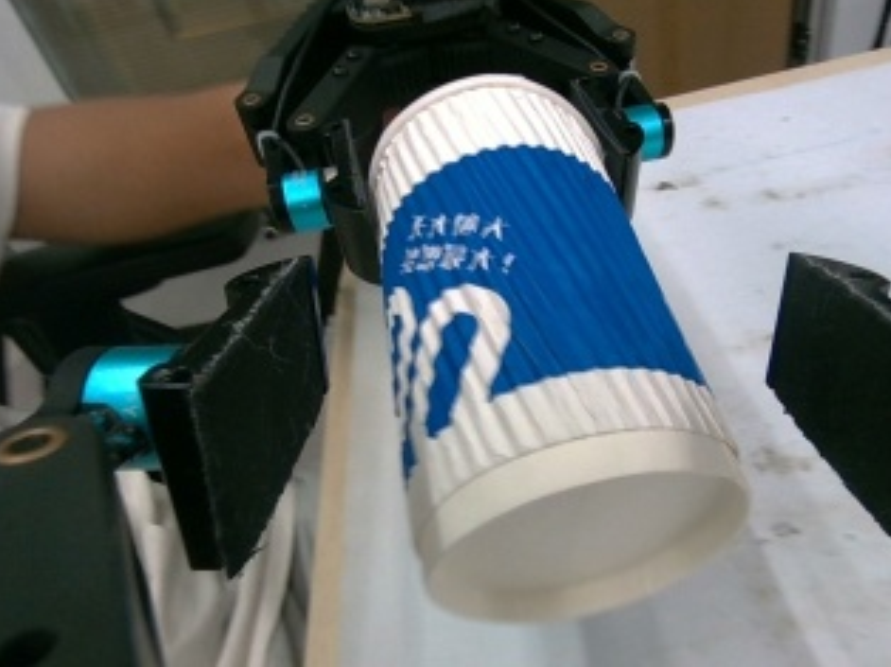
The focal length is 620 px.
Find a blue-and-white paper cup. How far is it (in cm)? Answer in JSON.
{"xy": [577, 486], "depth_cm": 8.7}
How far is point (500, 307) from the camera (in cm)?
10.4
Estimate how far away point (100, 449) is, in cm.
6.3
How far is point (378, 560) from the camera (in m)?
0.24
